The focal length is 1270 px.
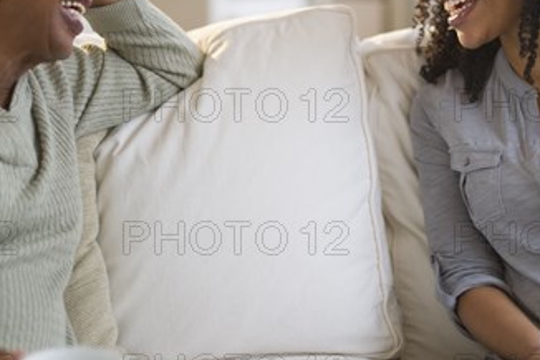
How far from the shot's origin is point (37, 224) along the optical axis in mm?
1628

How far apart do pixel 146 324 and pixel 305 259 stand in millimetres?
243

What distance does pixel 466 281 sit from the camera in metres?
1.73

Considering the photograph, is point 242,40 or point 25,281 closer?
point 25,281

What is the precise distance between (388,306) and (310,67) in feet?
1.22

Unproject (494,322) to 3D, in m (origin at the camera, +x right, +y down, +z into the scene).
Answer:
(0.30, 0.19, 1.69)

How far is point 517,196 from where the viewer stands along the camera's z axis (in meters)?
1.72

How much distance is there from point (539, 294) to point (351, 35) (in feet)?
1.61

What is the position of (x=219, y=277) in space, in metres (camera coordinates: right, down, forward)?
(-0.07, 0.14, 1.80)

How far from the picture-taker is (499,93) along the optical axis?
5.86ft

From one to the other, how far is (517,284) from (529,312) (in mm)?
41

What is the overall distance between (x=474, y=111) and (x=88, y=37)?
627mm

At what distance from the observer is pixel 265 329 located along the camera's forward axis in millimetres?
1799

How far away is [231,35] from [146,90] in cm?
17

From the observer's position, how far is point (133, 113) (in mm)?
1856

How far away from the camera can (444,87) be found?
1835 mm

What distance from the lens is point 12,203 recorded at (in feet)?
5.20

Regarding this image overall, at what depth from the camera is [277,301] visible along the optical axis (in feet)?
5.91

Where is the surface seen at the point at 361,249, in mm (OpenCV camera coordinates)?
(134, 101, 1845)
